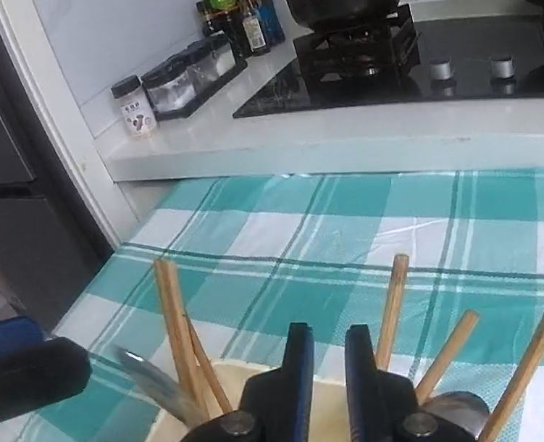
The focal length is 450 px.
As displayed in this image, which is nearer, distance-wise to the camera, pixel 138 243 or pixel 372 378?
pixel 372 378

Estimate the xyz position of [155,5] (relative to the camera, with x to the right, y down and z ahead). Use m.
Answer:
(-0.260, -0.455, 0.852)

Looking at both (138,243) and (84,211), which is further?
(84,211)

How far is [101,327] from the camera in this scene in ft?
1.609

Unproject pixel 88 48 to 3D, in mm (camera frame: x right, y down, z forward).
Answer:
(-342, -309, 723)

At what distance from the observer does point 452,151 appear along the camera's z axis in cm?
47.5

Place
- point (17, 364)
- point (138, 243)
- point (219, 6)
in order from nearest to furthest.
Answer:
point (17, 364)
point (138, 243)
point (219, 6)

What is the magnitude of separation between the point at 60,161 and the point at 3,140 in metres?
0.216

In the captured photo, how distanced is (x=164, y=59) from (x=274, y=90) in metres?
0.306

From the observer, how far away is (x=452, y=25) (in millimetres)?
778

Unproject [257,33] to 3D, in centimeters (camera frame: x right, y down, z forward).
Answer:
(-4.2, -43.6, 98.0)

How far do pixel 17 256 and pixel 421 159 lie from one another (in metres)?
1.205

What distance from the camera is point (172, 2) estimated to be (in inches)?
35.14

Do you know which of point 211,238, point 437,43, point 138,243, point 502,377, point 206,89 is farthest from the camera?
point 206,89

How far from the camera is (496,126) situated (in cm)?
45.2

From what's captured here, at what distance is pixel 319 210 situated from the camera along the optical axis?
52.5 cm

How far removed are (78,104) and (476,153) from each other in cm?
64.2

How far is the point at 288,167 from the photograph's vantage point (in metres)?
0.599

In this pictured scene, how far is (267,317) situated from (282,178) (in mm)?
238

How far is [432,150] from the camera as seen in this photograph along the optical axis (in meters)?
0.487

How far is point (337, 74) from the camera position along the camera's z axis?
70.6cm

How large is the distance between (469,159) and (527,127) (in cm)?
7.9

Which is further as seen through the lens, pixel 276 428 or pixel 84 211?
pixel 84 211
